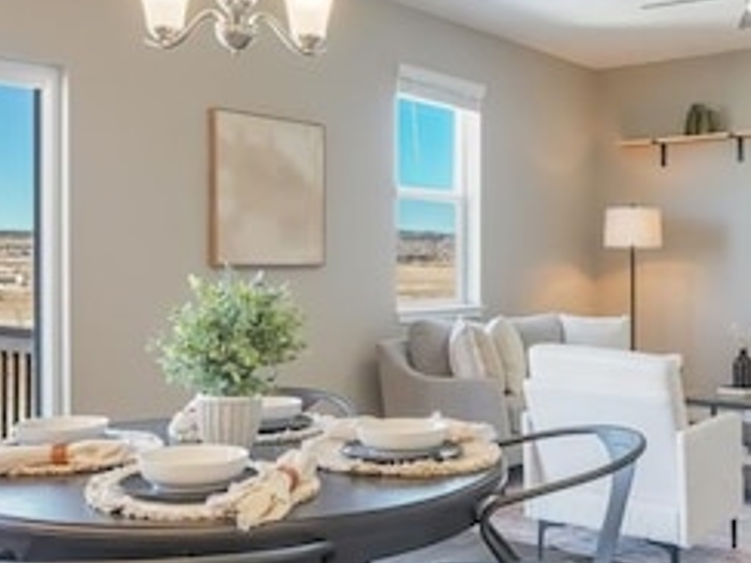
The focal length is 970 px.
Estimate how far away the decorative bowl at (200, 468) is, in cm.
176.0
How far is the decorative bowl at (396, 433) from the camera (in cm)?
208.4
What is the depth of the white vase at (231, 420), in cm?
218.4
